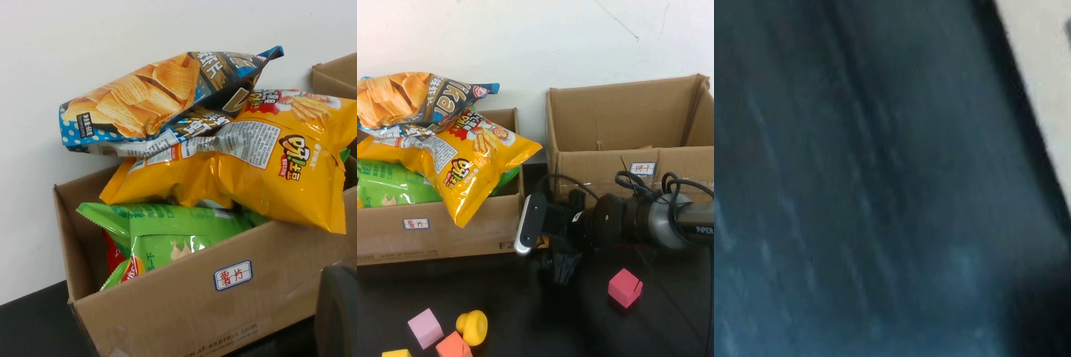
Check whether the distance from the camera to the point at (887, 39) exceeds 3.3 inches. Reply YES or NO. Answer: YES
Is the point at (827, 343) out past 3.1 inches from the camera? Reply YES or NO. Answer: YES
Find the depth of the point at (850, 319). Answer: 5.2 inches
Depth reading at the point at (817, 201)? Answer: 5.2 inches
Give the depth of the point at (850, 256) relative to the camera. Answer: 5.2 inches
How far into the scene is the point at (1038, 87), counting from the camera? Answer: 5.6 inches
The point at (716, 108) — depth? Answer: 5.1 inches
